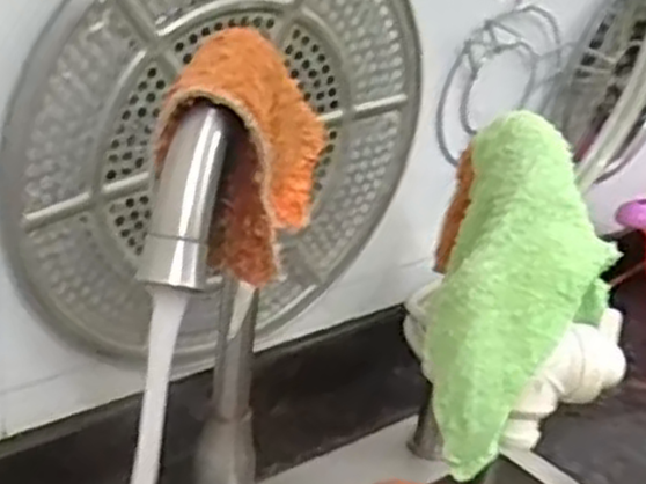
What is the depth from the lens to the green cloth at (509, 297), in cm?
52.3
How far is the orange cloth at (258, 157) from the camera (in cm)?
41.7
